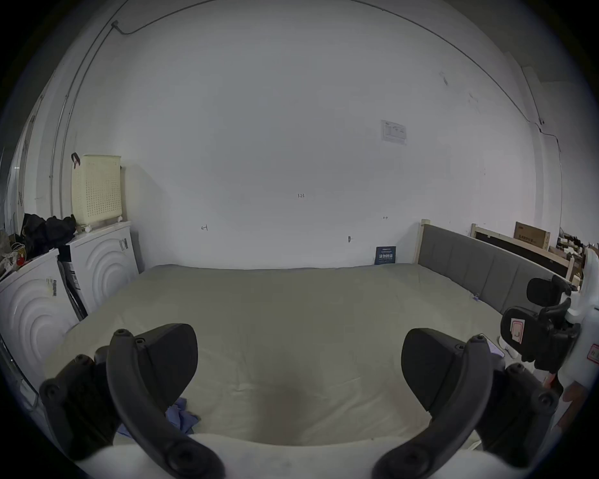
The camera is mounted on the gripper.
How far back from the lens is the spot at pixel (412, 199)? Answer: about 1.203 m
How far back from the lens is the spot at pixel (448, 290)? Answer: about 0.748 m
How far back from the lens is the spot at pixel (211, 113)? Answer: about 0.923 m
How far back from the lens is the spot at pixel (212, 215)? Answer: about 1.100 m
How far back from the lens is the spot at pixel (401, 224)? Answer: about 1.242 m
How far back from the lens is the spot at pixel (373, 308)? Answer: about 0.721 m
